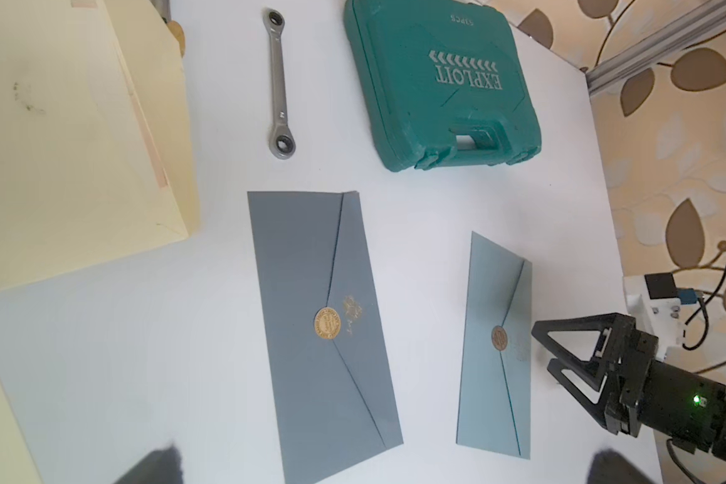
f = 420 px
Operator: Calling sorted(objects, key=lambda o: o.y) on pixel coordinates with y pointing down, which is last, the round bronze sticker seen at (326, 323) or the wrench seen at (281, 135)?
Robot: the round bronze sticker
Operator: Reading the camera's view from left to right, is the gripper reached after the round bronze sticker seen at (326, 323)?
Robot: yes
